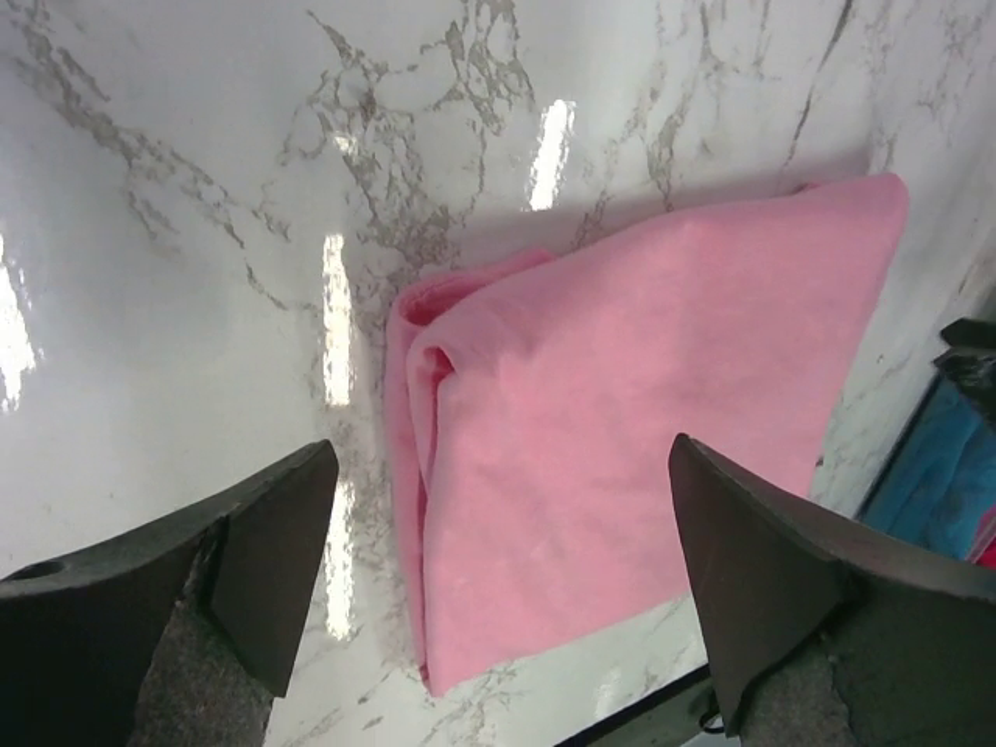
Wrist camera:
Distance, please: fingertips to the pink cloth at (545,382). In centimetres, please. Number only. 5.5
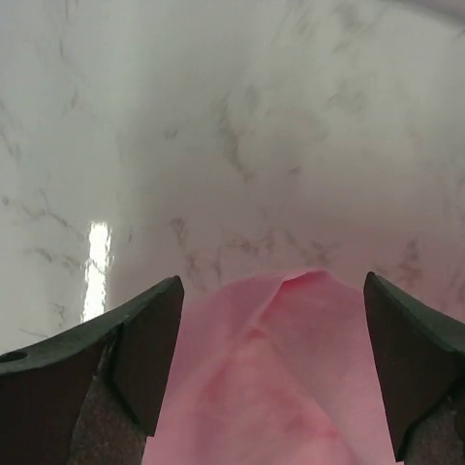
Distance, please: fingertips to the pink cloth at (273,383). In centimetres, please. Number only. 20.3
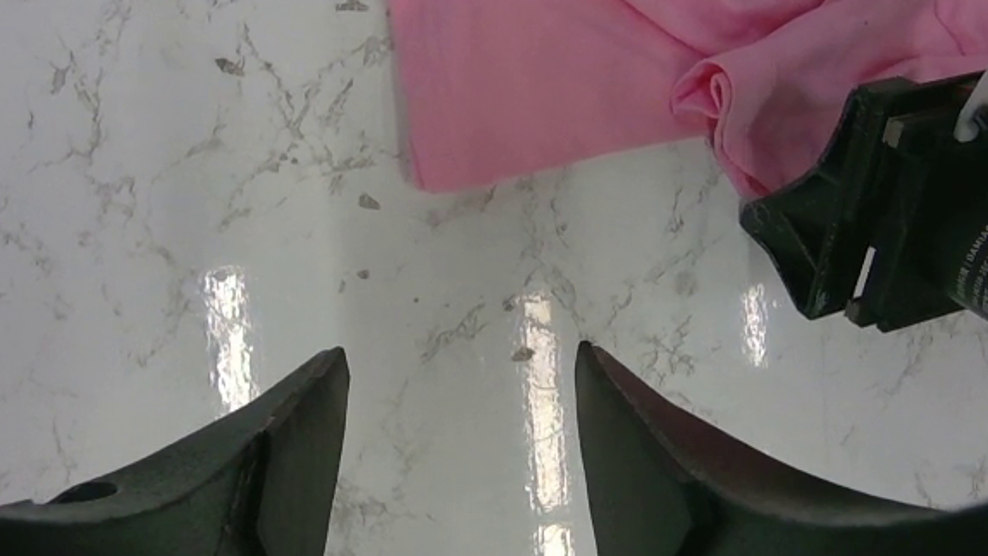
Distance, please: fingertips to the pink cloth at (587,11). In centimetres, please. Number only. 24.7
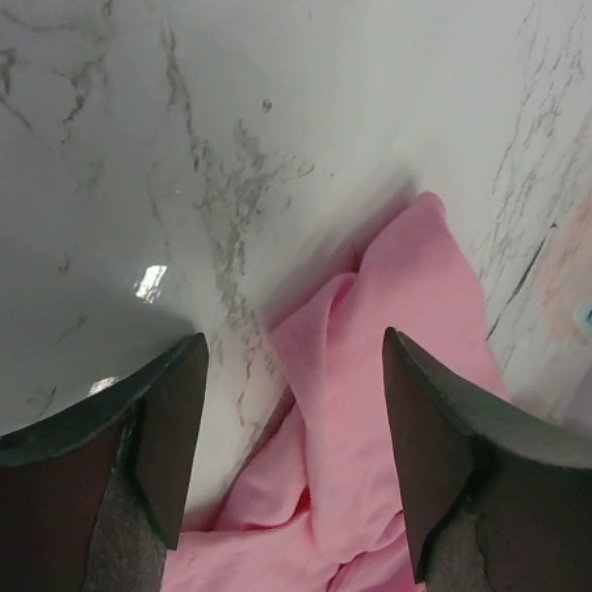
Distance, please: fingertips to the pink cloth at (310,520). In centimetres, please. Number only. 12.5
